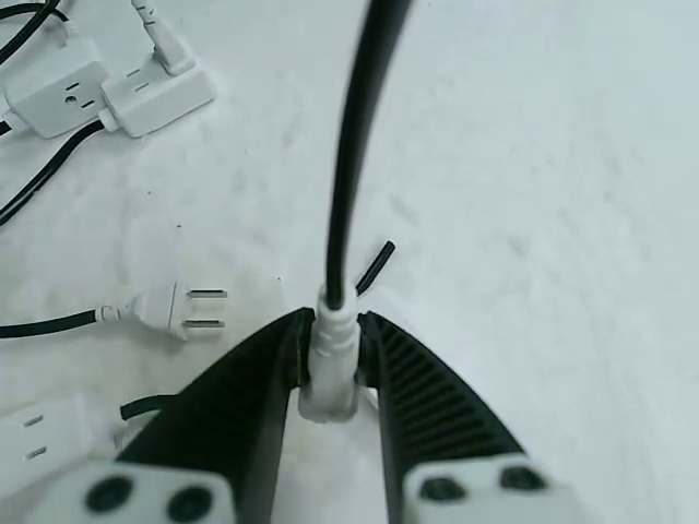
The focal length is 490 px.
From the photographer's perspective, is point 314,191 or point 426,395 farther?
point 314,191

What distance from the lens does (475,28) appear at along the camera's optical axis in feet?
0.823

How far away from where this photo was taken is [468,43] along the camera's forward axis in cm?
24.8

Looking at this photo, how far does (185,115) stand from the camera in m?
0.247

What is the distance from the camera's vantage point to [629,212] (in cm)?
19.9

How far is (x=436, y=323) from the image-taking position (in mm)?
189

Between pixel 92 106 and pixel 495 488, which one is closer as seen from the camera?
pixel 495 488

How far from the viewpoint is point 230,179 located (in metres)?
0.228

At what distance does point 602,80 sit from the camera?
0.229m

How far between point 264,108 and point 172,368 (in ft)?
0.429

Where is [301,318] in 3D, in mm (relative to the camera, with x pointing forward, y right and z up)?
(131, -16, -15)

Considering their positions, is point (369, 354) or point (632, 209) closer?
point (369, 354)

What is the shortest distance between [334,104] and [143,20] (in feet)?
0.293

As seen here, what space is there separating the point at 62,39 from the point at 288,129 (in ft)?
0.521

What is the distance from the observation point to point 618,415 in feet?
0.550

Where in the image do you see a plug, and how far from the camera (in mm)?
(328, 377), 128 mm

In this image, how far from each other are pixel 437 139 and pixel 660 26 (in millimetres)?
126

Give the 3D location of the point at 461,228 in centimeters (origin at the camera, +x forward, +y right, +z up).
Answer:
(20.5, 4.2, 1.4)
